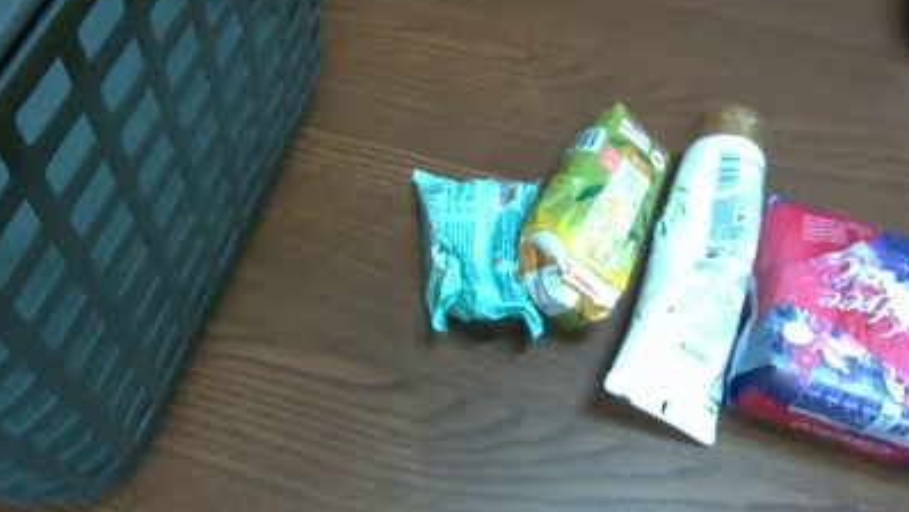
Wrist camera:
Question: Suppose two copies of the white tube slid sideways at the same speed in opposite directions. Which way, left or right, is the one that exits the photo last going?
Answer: left

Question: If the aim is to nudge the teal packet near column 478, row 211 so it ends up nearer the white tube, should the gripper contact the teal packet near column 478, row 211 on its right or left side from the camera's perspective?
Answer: left

